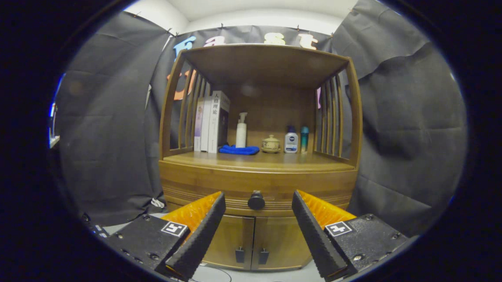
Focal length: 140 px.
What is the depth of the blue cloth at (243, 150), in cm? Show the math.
Actual size ~ 14.9 cm
Edge pixels: (219, 149), (258, 151)
Apparent size = sqrt((258 - 219)**2 + (151 - 149)**2) = 39 px
Depth = focal length * actual size / apparent size = 140 * 14.9 / 39 = 53.5 cm
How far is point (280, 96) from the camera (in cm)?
66.0
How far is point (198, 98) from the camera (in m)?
0.511
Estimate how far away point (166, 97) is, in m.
0.306
